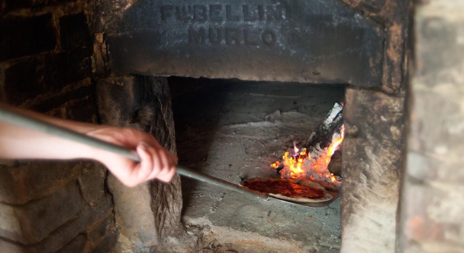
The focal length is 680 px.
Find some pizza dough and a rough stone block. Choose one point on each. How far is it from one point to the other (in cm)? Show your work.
Pizza dough: pixel (289, 190), depth ≈ 174.3 cm
Rough stone block: pixel (151, 196), depth ≈ 161.4 cm
Difference in the image plane ≈ 33.6 cm
Depth difference = 174.3 − 161.4 = 12.9 cm
Total distance = √(difference in the image plane² + depth difference²) = √(33.6² + 12.9²) = 36.0 cm
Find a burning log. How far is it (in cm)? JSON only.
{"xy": [316, 153], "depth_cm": 188.1}
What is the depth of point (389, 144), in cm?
136.3
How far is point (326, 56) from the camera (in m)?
1.352
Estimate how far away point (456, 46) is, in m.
1.075
